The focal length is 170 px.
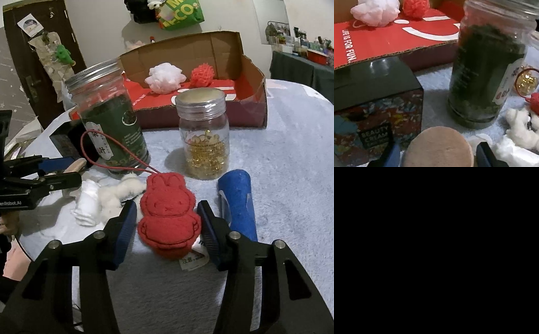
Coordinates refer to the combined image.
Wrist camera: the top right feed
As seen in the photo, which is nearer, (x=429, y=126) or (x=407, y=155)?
(x=407, y=155)

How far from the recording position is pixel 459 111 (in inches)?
6.09

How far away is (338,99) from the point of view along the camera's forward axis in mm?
84

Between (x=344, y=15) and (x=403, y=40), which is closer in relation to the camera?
(x=403, y=40)

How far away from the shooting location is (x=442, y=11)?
42.9cm

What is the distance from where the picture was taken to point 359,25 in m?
0.314

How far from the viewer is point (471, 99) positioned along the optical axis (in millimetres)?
140

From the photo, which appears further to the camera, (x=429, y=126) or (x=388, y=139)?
(x=429, y=126)

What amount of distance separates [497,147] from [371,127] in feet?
0.305

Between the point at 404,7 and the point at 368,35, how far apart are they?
0.396 feet

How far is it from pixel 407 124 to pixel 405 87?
0.100 ft

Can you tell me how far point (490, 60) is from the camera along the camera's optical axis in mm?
115

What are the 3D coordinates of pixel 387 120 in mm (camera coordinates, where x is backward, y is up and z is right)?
(-101, -23, -30)

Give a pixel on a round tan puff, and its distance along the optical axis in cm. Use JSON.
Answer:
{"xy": [439, 163], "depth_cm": 10.1}

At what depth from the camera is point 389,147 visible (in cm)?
10.5

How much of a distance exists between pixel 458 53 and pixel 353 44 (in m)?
0.196

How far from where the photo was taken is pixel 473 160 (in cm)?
10.6

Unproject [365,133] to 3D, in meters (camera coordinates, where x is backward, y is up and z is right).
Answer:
(-0.098, -0.031, -0.045)
